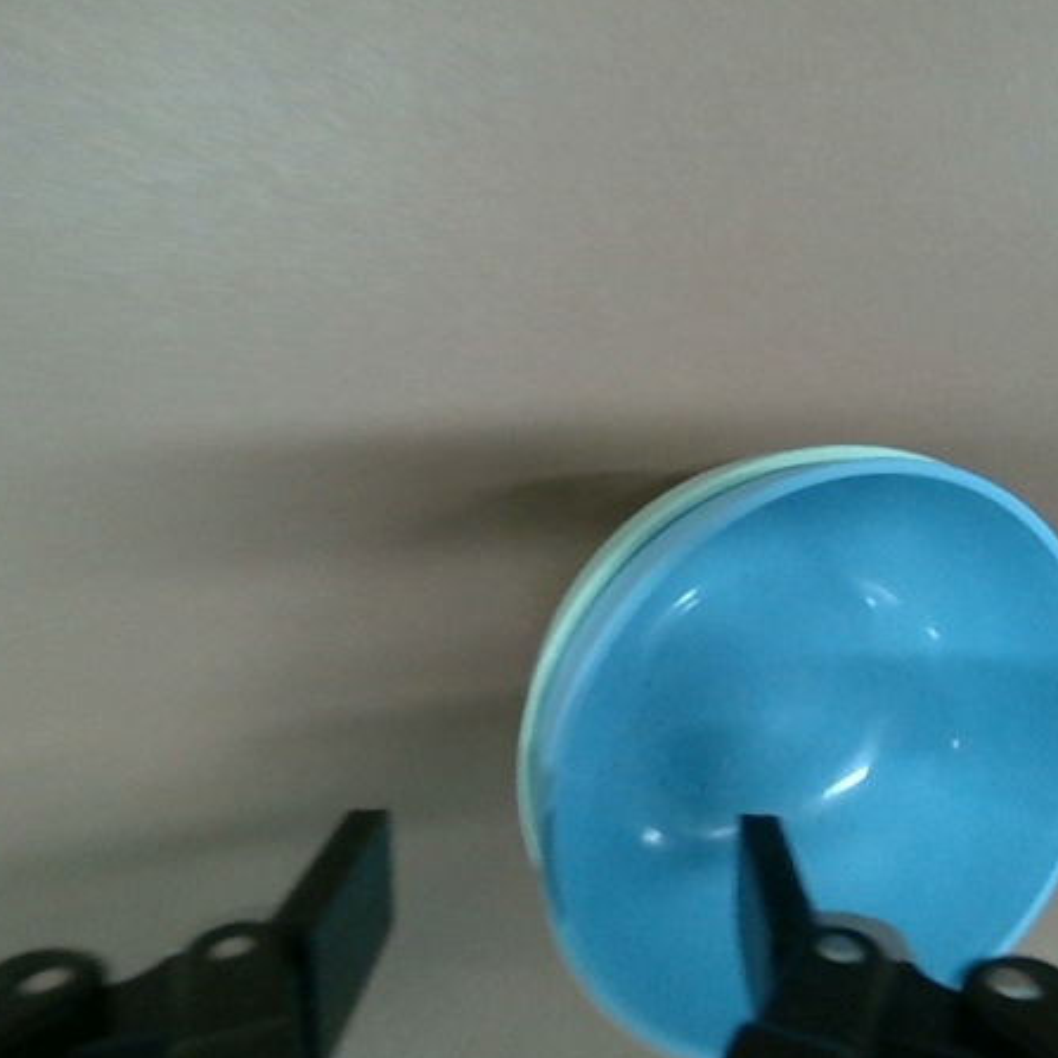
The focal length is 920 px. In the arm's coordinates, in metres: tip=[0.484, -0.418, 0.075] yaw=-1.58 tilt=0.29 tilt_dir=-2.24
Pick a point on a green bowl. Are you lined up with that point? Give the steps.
Green bowl: pixel (536, 742)
Going straight down, the gripper lands at: (544, 795)
Offset right in the image: about 0.000 m
Offset up in the image: about 0.010 m
Image right, in the arm's axes = (cos(yaw), sin(yaw)) = (cos(-1.58), sin(-1.58)) = (-0.009, -1.000)
Image up, in the arm's axes = (-sin(yaw), cos(yaw)) = (1.000, -0.009)
Move = offset right * image right + offset up * image up = 0.000 * (-0.009, -1.000) + 0.010 * (1.000, -0.009) = (0.010, 0.000) m
Goal = tip + move = (0.484, -0.418) + (0.010, 0.000) = (0.494, -0.418) m
Length of the move = sqrt(0.010^2 + 0.000^2) = 0.010 m
Lined up (within 0.02 m)? 0.010 < 0.02, so yes
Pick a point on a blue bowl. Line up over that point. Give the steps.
Blue bowl: pixel (850, 737)
Going straight down, the gripper lands at: (544, 795)
Offset right in the image: about 0.086 m
Offset up in the image: about -0.019 m, ignoring height (the point only appears above the landing spot because of the viewpoint)
Image right, in the arm's axes = (cos(yaw), sin(yaw)) = (cos(-1.58), sin(-1.58)) = (-0.009, -1.000)
Image up, in the arm's axes = (-sin(yaw), cos(yaw)) = (1.000, -0.009)
Move = offset right * image right + offset up * image up = 0.086 * (-0.009, -1.000) + (-0.019) * (1.000, -0.009) = (-0.020, -0.086) m
Goal = tip + move = (0.484, -0.418) + (-0.020, -0.086) = (0.464, -0.504) m
Length of the move = sqrt((-0.020)^2 + (-0.086)^2) = 0.088 m
Lined up already (within 0.02 m)? 0.088 >= 0.02, so no
